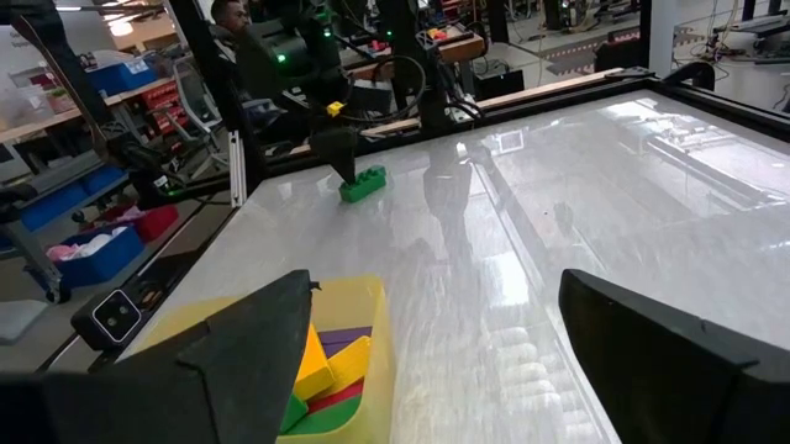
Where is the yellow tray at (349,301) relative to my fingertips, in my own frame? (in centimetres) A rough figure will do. 4 to the left / 11 down / 17 forward
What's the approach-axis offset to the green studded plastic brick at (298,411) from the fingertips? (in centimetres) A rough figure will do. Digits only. 9
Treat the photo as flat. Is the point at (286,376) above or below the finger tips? below
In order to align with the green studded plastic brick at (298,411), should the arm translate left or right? left
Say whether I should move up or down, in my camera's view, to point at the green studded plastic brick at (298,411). down
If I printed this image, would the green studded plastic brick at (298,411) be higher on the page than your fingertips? no
